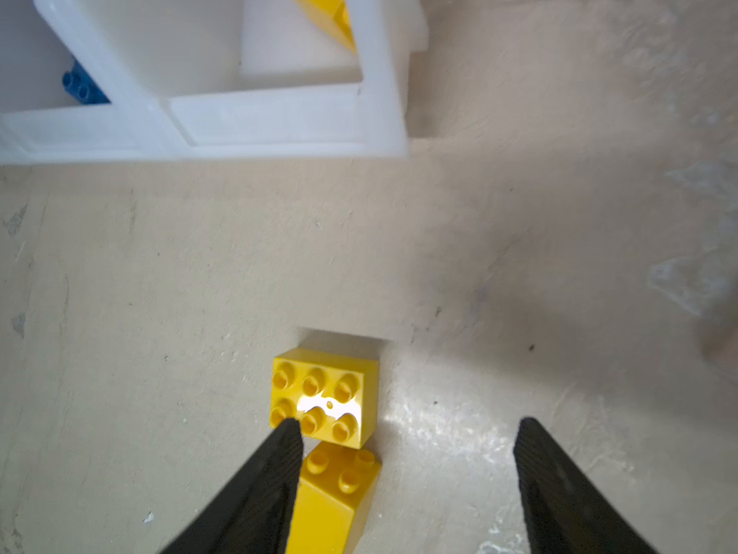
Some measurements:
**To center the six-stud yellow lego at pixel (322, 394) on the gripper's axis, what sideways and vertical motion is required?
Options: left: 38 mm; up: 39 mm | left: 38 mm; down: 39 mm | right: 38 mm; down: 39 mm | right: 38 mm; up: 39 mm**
left: 38 mm; down: 39 mm

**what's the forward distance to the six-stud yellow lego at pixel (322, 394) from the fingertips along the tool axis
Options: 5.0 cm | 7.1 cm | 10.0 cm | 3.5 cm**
5.0 cm

